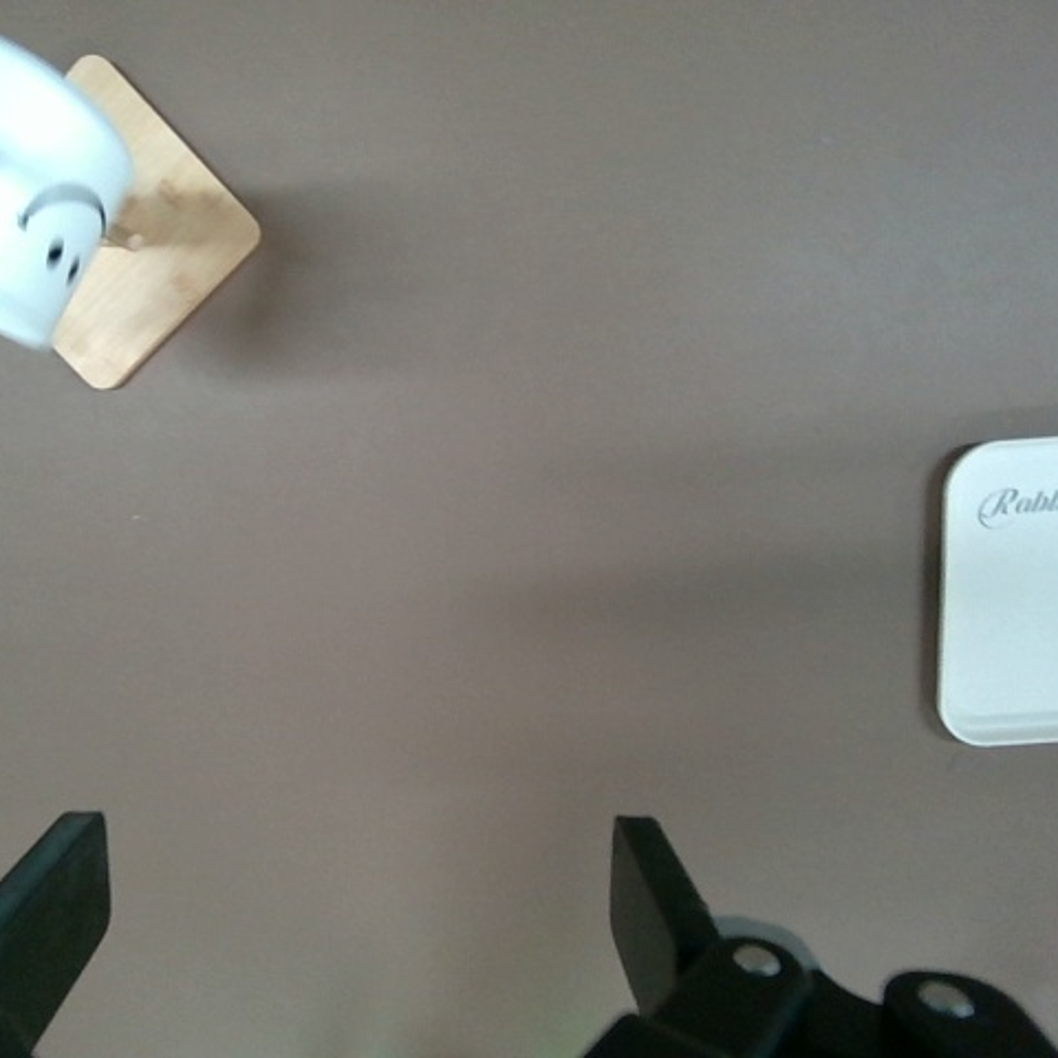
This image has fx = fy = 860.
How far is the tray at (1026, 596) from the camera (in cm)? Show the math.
Real span ≈ 22.3 cm
Opposite edges: (1020, 439), (1020, 746)
Span in pixels = 746 - 439 = 307 px
Distance from the camera = focal length * real span / span in pixels = 860 * 22.3 / 307 = 62.5 cm
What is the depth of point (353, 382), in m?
0.594
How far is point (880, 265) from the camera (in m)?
0.571
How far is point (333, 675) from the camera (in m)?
0.630
